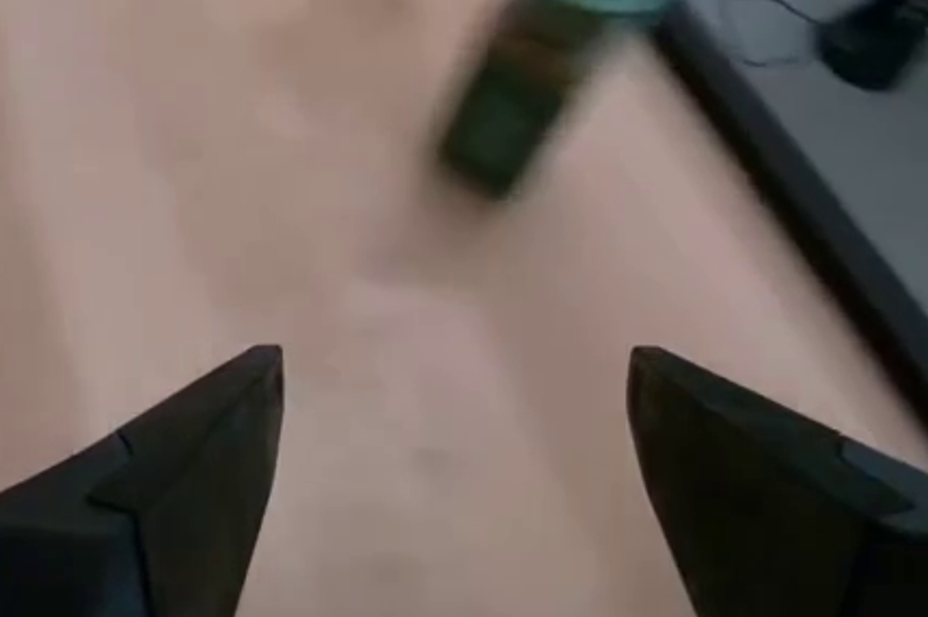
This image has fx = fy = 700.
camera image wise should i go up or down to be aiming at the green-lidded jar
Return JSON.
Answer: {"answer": "up"}
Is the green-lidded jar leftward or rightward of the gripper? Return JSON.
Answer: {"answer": "right"}
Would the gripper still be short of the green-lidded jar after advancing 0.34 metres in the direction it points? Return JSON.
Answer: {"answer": false}
